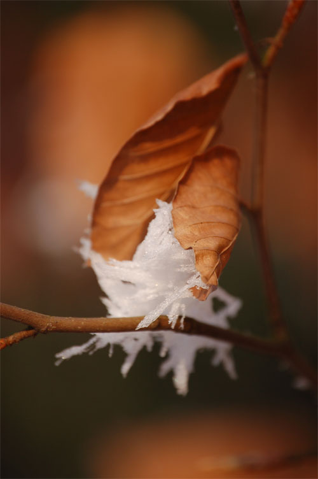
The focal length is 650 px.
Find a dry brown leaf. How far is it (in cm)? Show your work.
Position in the image: (158, 162)
Endpoints: (95, 250), (242, 55)
Apparent size = √((242 - 95)² + (250 - 55)²) = 244 px
Actual size ≈ 6.0 cm
Distance from the camera = focal length × actual size / apparent size = 650 × 6.0 / 244 = 16.0 cm
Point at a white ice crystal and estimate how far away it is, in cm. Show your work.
Position in the image: (158, 297)
Endpoints: (87, 238), (230, 376)
Apparent size = √((230 - 87)² + (376 - 238)²) = 199 px
Actual size ≈ 4.4 cm
Distance from the camera = focal length × actual size / apparent size = 650 × 4.4 / 199 = 14.4 cm
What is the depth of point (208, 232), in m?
0.14
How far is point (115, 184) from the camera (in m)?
0.16
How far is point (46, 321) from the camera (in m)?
0.12
